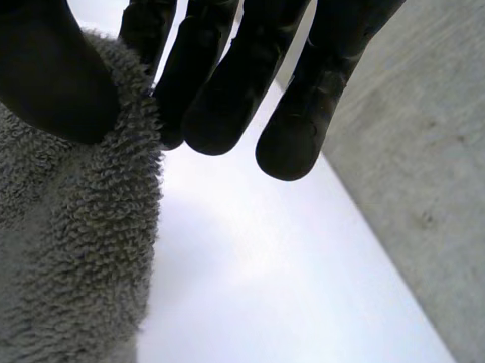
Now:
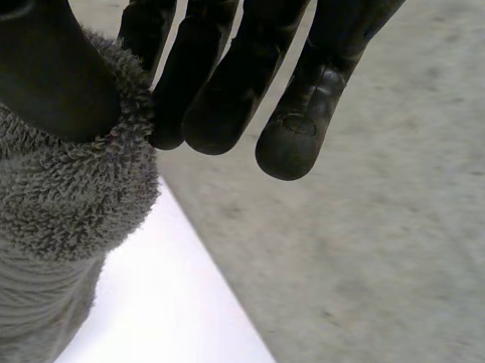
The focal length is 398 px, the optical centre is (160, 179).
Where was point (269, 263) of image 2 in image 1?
[473, 284]
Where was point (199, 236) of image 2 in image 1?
[383, 245]
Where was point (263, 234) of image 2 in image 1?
[466, 250]
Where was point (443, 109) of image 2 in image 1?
out of view
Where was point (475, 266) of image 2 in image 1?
out of view
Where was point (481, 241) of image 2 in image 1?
out of view
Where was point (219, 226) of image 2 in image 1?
[408, 236]
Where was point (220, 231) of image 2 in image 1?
[409, 242]
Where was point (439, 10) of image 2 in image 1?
out of view
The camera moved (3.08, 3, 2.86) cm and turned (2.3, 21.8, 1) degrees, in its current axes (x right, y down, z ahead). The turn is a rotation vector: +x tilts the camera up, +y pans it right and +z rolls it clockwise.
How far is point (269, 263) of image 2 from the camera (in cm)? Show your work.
In image 1: (473, 284)
Lens distortion: too large to triangulate
Depth by eye ~ 61.2 cm
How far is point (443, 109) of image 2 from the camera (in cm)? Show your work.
In image 1: out of view, so can't triangulate
Depth by eye ~ 50.7 cm
